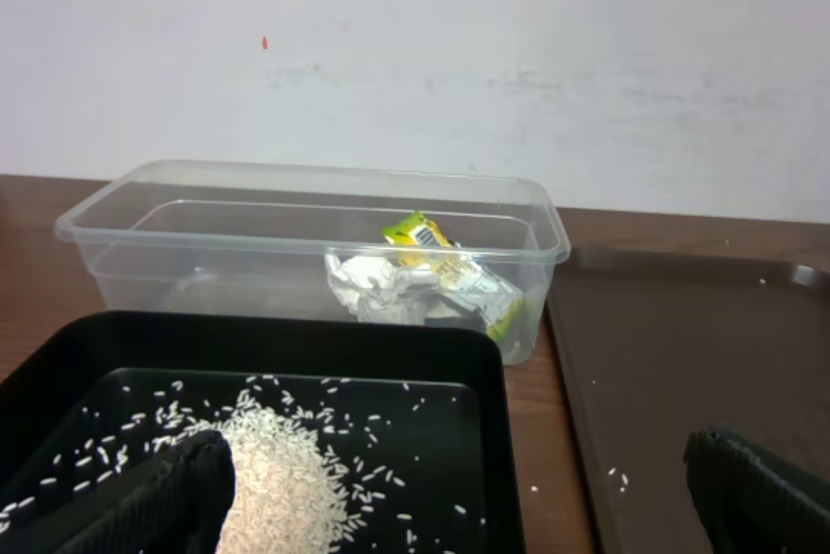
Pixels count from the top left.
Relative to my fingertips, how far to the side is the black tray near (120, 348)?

For the black tray near (120, 348): 223 millimetres to the left.

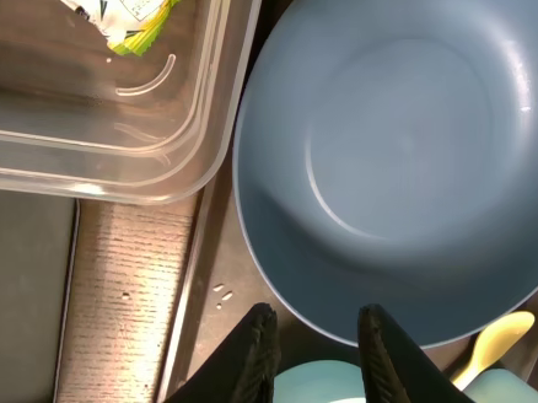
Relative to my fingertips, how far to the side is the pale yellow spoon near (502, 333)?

For the pale yellow spoon near (502, 333): 136 millimetres to the right.

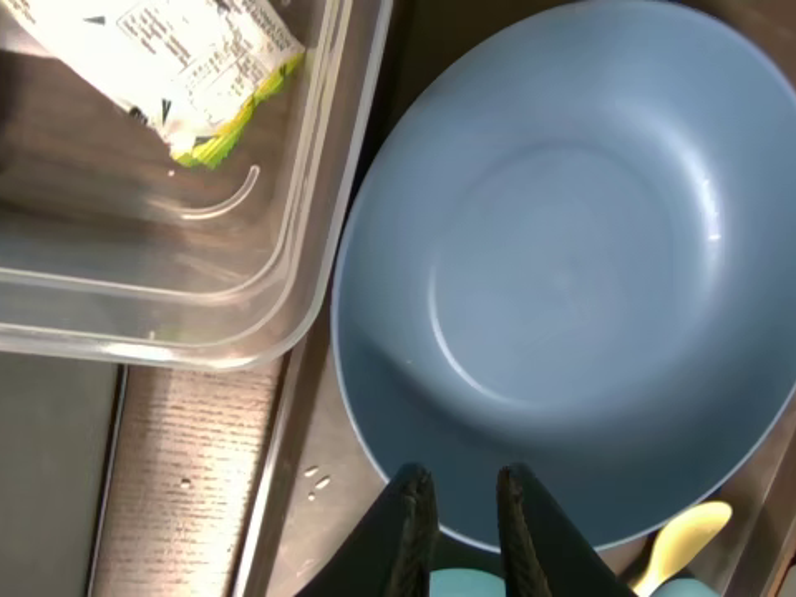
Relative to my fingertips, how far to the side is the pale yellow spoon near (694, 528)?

For the pale yellow spoon near (694, 528): 126 millimetres to the right.

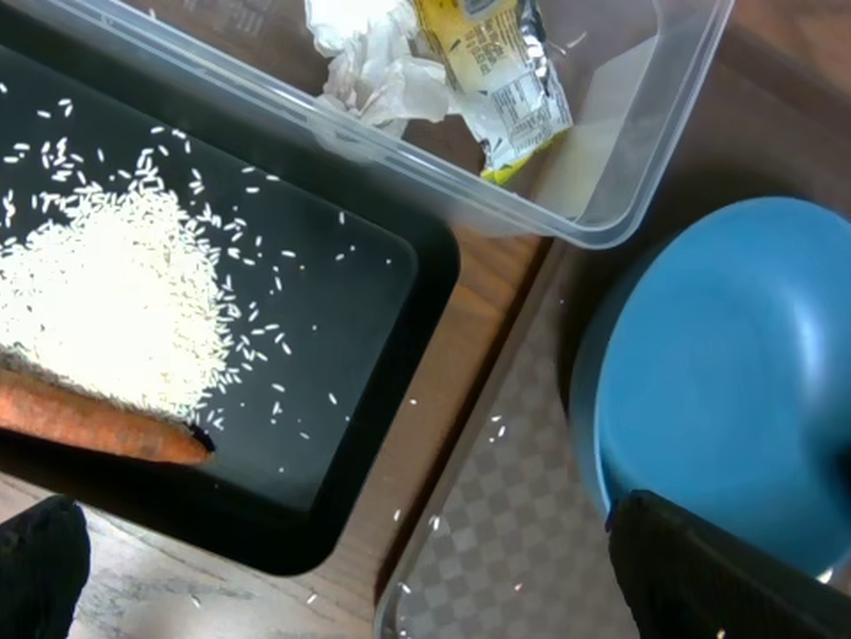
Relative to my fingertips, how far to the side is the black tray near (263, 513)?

For the black tray near (263, 513): 42 millimetres to the left.

